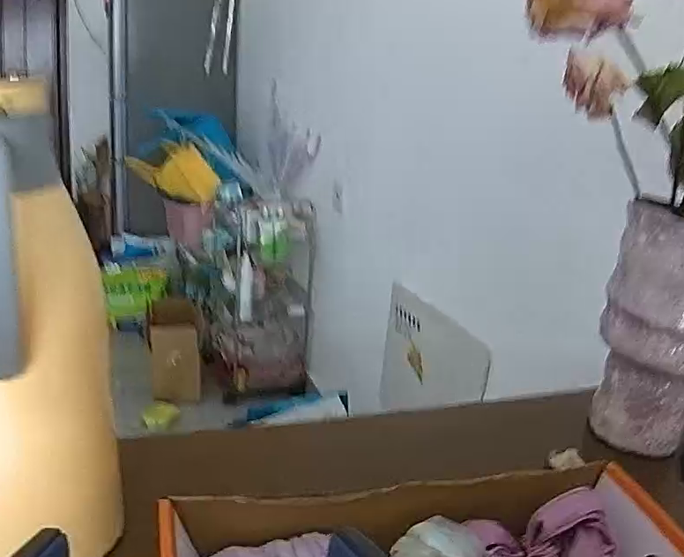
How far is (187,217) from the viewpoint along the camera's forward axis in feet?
8.425

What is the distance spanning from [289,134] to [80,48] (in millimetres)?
2558

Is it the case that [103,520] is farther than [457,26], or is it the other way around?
[457,26]

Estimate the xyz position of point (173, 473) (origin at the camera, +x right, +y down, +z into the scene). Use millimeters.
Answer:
(-133, 156, 499)

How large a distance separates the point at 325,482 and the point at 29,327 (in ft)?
0.940

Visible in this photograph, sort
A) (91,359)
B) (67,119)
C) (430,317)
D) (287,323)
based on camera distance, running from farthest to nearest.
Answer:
(67,119) > (287,323) > (430,317) > (91,359)

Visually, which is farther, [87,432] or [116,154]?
[116,154]

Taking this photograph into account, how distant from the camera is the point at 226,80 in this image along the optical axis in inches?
113.35

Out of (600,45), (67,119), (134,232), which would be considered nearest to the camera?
(600,45)

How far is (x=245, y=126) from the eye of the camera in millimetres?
2795

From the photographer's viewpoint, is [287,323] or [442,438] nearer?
[442,438]

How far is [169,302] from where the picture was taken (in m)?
2.261

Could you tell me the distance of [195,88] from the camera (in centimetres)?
284.3

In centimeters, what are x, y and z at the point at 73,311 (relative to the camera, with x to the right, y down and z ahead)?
(-14.8, 1.6, 34.4)

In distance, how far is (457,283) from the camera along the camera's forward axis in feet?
4.508

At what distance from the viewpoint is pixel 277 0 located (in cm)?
231.6

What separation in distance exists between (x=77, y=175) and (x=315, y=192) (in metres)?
2.775

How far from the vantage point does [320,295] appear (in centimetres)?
208.6

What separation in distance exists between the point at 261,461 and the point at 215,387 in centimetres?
171.3

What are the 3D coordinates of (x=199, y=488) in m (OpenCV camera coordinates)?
(-0.109, 0.163, 0.486)

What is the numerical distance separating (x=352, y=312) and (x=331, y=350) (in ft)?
0.645

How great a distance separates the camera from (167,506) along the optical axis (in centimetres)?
35.4

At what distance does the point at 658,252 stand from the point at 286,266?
5.225 feet
